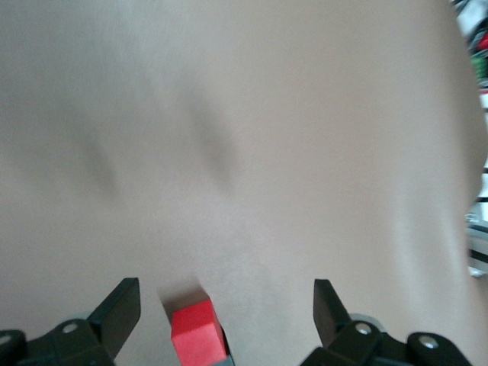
Tell me if the red cube is further right than the fingers.

no

remaining gripper advance to the red cube?

5.6 cm

